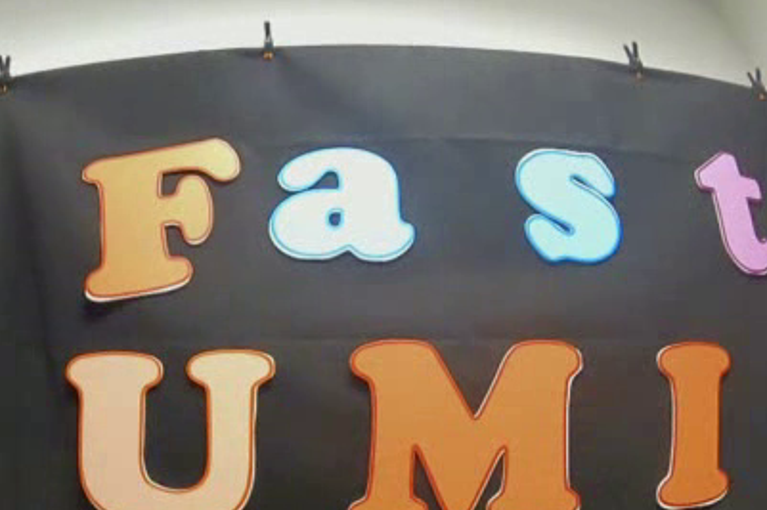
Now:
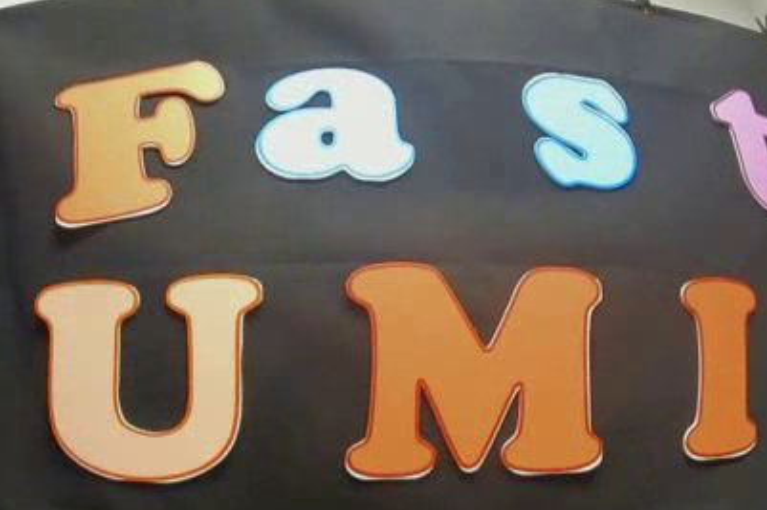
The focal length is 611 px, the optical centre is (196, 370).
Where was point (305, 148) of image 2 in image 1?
[314, 228]
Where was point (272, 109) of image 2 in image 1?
[284, 190]
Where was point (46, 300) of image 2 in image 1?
[77, 369]
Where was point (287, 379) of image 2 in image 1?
[296, 444]
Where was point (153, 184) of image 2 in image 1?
[175, 262]
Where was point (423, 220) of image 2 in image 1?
[420, 298]
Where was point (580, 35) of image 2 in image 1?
[573, 105]
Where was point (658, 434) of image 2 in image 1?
[633, 487]
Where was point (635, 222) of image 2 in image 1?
[617, 293]
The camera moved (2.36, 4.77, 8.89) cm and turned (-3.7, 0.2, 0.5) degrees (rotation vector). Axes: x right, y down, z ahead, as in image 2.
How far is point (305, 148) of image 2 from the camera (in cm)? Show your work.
Same point in image 1: (314, 228)
Lens distortion: too large to triangulate
Estimated depth ≈ 80.9 cm
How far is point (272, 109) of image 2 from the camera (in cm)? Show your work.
Same point in image 1: (284, 190)
Lens distortion: too large to triangulate
Estimated depth ≈ 82.8 cm
